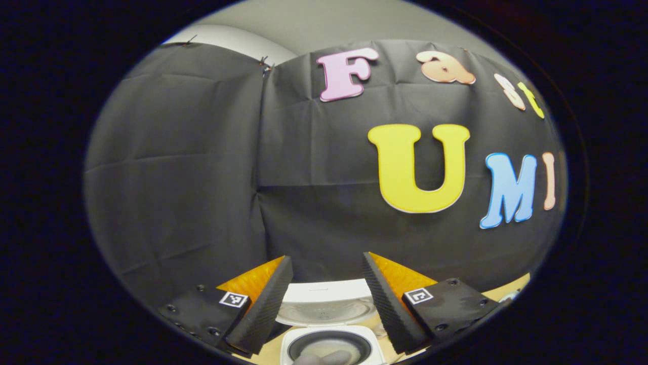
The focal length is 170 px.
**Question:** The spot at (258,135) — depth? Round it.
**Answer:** 74cm

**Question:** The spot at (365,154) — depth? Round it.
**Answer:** 53cm

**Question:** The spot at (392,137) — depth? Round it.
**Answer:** 48cm

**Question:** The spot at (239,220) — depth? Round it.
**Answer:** 63cm

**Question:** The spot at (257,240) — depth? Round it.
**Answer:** 70cm

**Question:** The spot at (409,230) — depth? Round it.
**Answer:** 48cm

